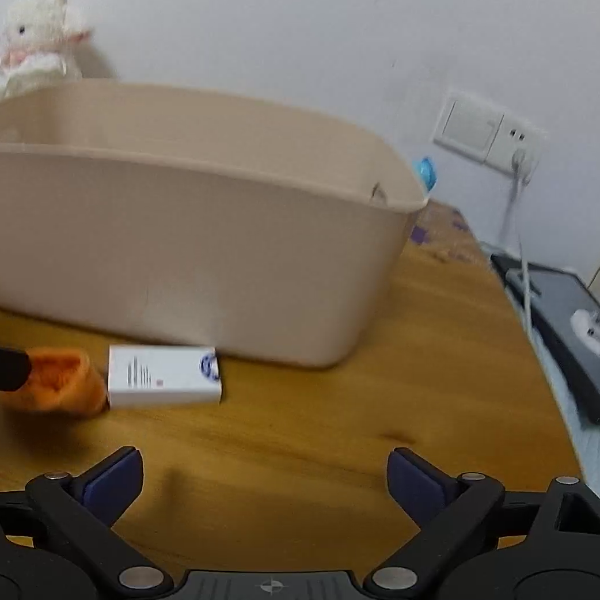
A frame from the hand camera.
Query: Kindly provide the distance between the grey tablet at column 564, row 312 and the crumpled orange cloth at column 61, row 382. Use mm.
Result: The distance is about 598 millimetres.
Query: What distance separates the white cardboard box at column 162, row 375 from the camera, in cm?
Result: The camera is 21.5 centimetres from the white cardboard box at column 162, row 375.
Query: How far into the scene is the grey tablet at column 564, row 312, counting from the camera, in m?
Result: I'd say 0.499 metres.
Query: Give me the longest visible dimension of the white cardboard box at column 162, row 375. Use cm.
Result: I make the white cardboard box at column 162, row 375 about 5.9 centimetres.
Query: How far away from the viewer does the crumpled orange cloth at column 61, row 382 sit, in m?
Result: Roughly 0.187 metres.
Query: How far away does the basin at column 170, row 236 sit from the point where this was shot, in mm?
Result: The depth is 186 millimetres.
